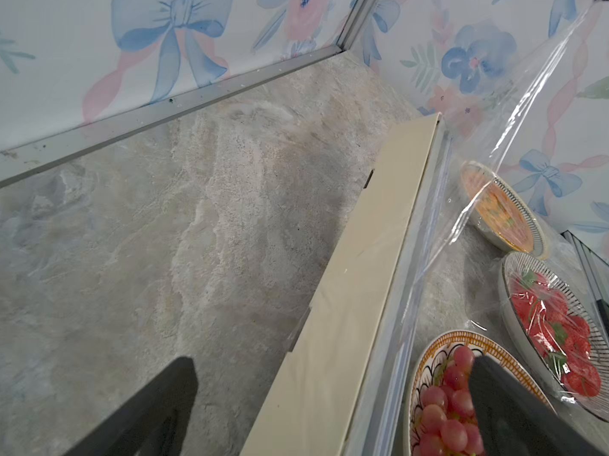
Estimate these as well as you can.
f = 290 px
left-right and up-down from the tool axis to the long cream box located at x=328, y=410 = Left 0.3 cm; down 6.6 cm
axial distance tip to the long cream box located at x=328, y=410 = 2.4 cm
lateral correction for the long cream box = Left 0.3 cm
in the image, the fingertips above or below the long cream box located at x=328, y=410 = Above
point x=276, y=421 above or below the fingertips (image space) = Below
